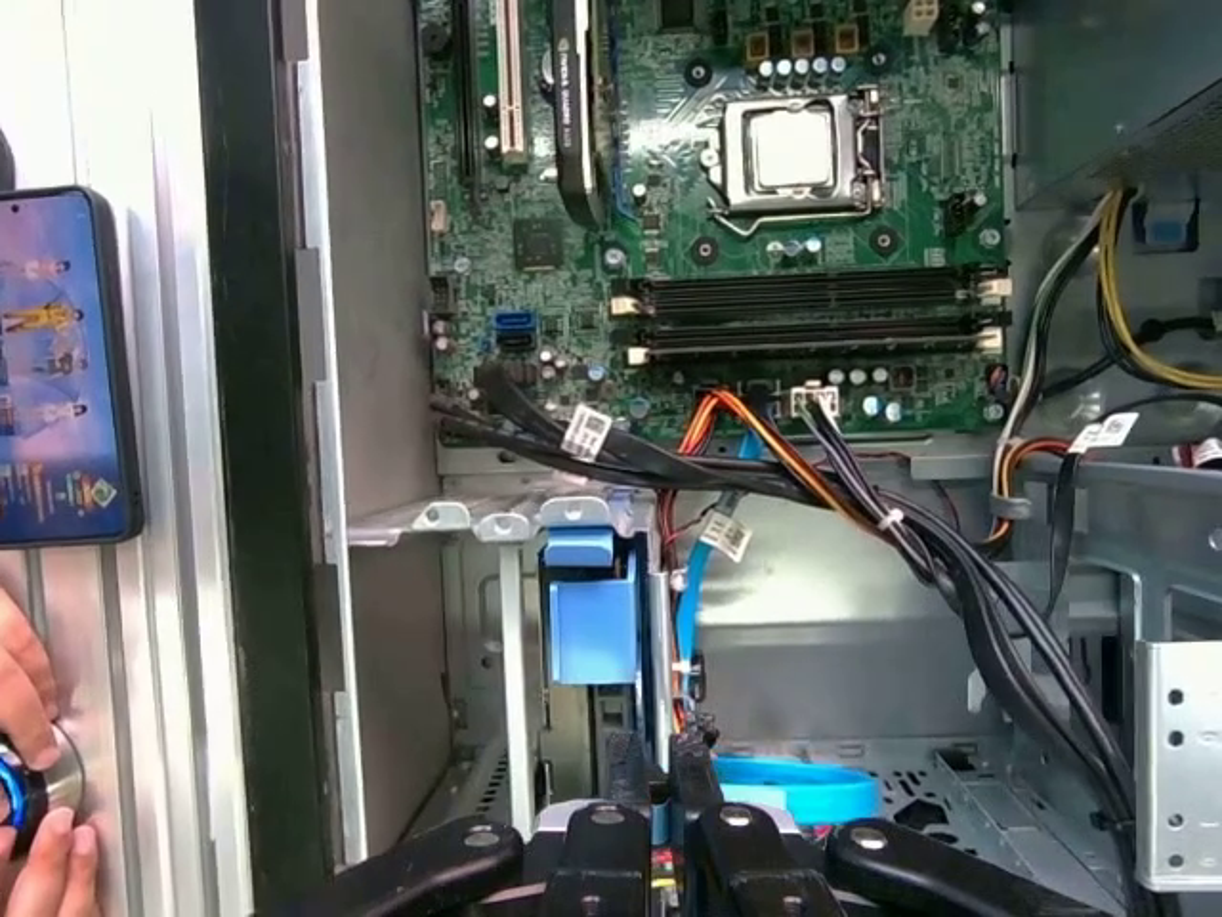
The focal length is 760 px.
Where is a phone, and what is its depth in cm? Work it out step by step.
Pixel: (69, 469)
Endpoints: (71, 188), (71, 543)
Span in pixels = 543 − 188 = 355 px
Real span ≈ 16.5 cm
Distance from the camera = focal length × real span ÷ span in pixels = 760 × 16.5 ÷ 355 = 35.3 cm
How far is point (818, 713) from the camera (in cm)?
34.4
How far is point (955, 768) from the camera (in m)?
0.327
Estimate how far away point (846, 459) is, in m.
0.272
